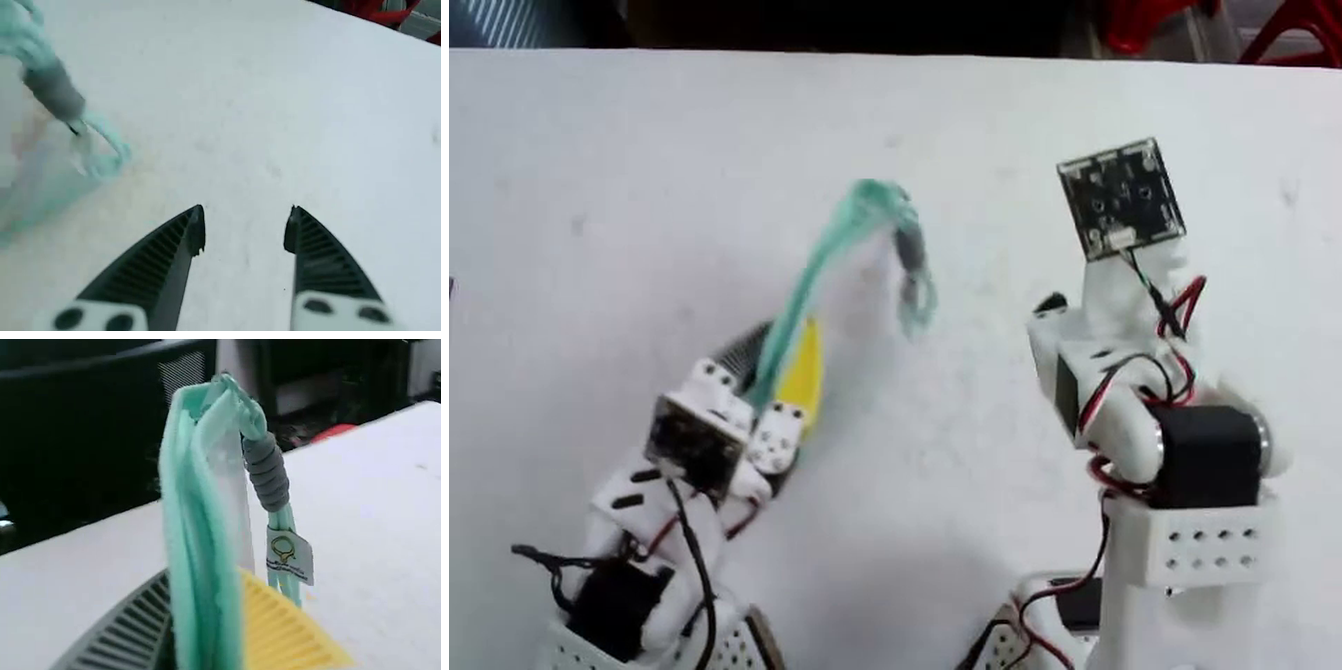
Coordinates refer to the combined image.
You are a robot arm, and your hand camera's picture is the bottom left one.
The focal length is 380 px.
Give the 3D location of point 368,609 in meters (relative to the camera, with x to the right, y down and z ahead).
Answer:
(0.134, 0.095, 0.350)

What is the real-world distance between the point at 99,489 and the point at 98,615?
1.226 ft

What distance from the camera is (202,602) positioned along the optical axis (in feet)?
0.344

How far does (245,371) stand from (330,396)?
0.653m

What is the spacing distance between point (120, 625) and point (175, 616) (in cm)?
1.4

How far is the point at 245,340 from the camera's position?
2592 millimetres

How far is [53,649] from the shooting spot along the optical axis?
1.208ft

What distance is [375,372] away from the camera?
88.19 inches

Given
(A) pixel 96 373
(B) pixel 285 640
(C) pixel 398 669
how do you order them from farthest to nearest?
1. (A) pixel 96 373
2. (C) pixel 398 669
3. (B) pixel 285 640

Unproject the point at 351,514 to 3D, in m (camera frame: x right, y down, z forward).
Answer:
(0.165, 0.013, 0.483)

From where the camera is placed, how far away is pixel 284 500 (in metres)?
0.196

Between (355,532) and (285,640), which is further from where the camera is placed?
(355,532)

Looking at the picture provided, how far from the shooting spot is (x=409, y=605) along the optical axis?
13.62 inches

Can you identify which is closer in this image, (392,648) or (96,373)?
(392,648)

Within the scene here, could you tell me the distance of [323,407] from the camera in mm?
2780

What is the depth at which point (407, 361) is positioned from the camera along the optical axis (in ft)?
6.730

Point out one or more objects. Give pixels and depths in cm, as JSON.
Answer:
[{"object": "pouch", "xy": [200, 482], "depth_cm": 11.4}]

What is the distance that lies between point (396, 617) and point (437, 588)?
5.8cm
